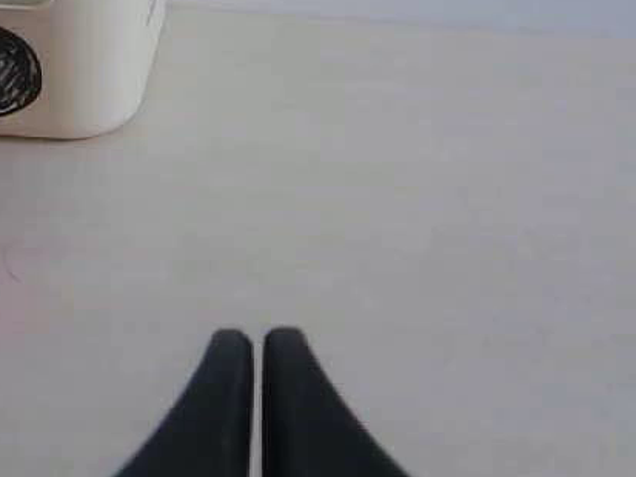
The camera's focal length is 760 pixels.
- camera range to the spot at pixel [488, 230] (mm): 445
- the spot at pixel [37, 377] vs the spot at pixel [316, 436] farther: spot at pixel [37, 377]
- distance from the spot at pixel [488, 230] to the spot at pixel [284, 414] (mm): 369
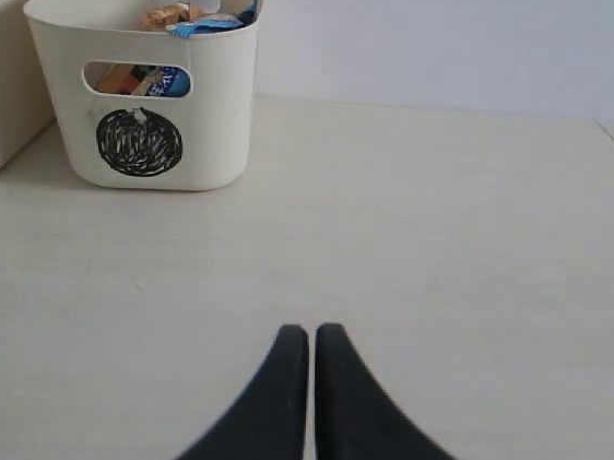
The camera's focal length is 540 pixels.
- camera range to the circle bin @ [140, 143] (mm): 440
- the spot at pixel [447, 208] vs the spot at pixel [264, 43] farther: spot at pixel [264, 43]
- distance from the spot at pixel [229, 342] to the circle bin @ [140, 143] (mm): 190
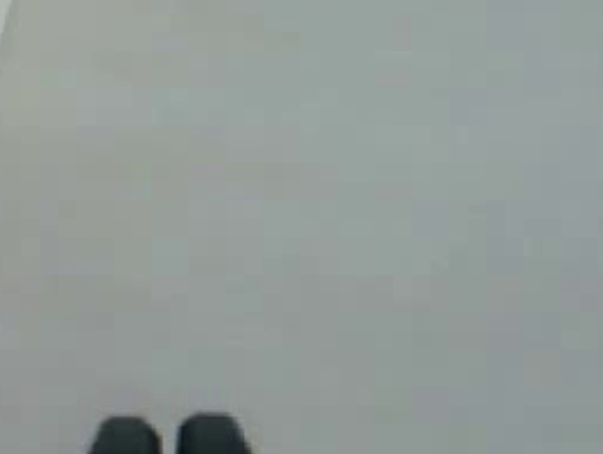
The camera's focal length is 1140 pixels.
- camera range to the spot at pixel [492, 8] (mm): 626
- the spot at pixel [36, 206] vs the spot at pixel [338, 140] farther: spot at pixel [338, 140]
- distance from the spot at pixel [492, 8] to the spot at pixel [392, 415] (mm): 315
